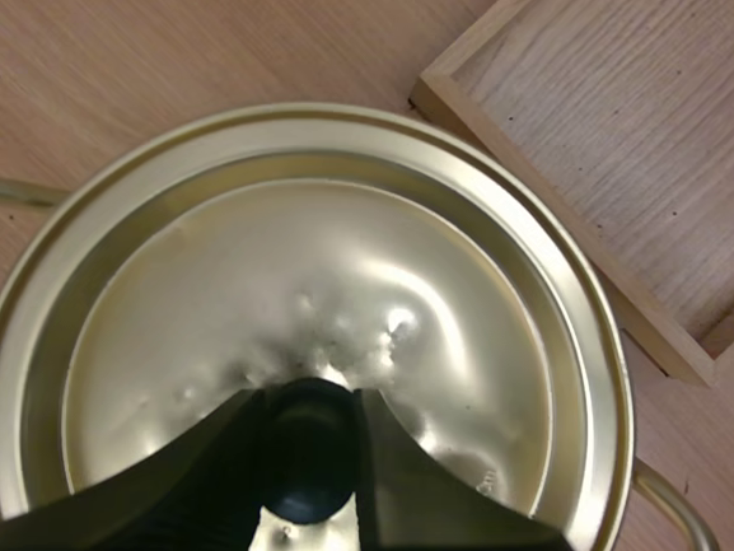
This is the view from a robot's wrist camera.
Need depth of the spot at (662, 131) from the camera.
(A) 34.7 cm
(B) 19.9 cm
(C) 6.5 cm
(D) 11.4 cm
B

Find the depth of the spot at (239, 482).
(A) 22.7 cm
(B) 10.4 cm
B

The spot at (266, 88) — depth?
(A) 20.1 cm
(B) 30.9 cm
A

